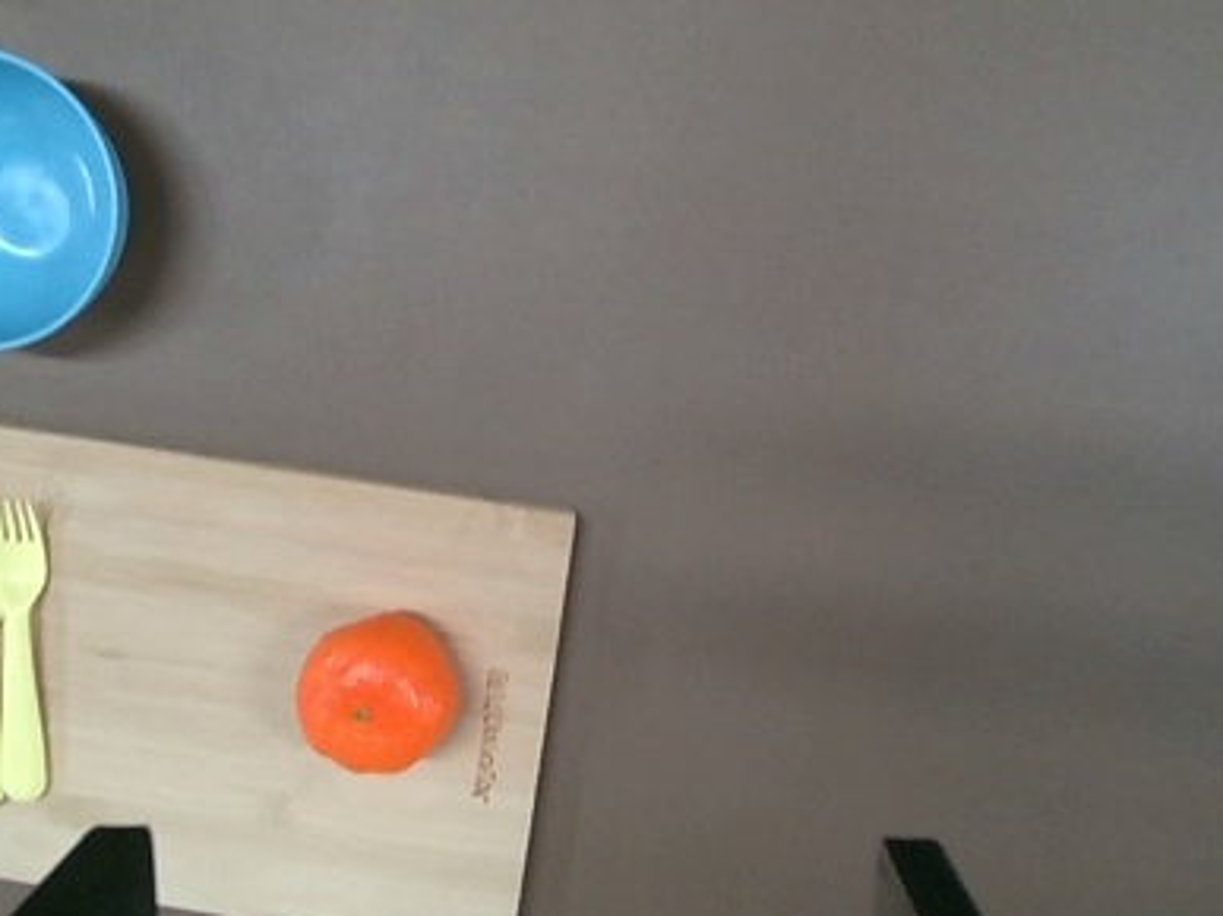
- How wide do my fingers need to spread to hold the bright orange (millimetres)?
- Roughly 71mm.
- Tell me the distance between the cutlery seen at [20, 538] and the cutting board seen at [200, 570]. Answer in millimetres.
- Roughly 90mm.
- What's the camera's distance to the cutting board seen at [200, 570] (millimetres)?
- Roughly 604mm.
